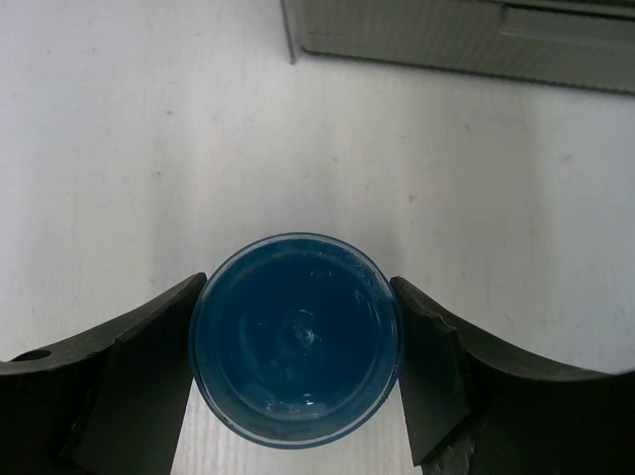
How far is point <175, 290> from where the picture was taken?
About 12.5 cm.
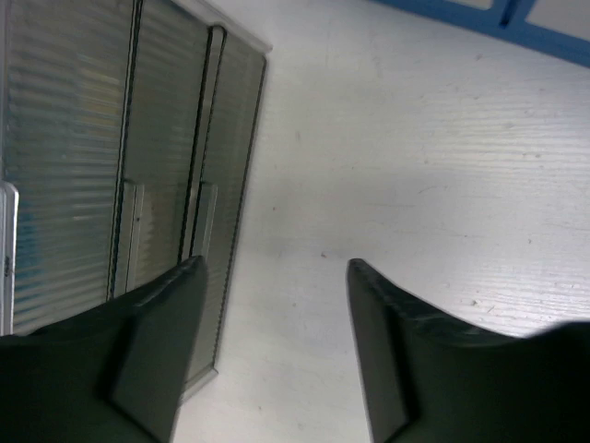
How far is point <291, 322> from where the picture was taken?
About 26.1 cm.
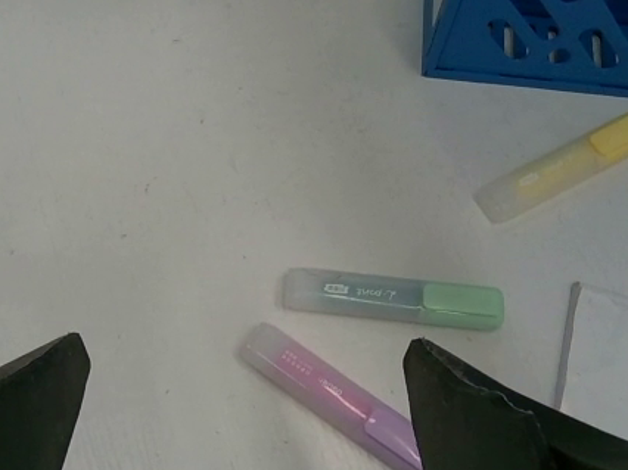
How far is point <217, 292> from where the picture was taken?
About 32.0 cm.
